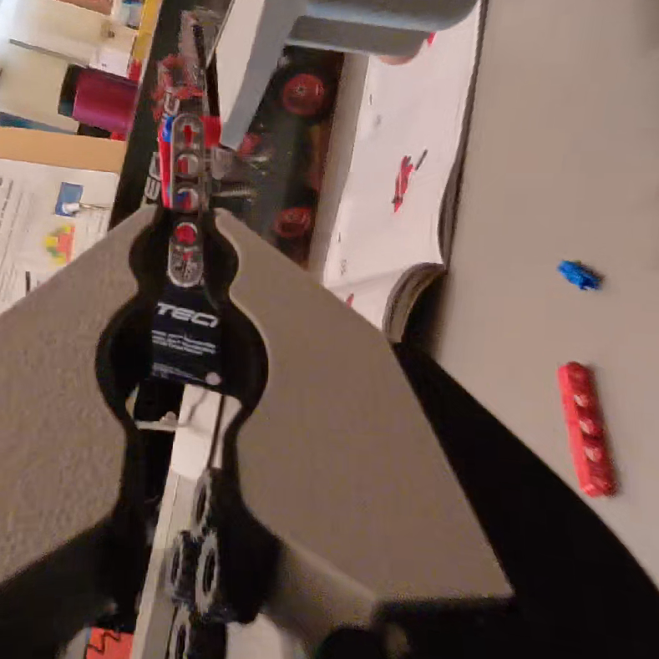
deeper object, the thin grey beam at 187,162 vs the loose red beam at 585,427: the loose red beam
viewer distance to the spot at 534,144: 27.0 cm
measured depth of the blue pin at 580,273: 22.6 cm
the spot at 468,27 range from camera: 33.4 cm
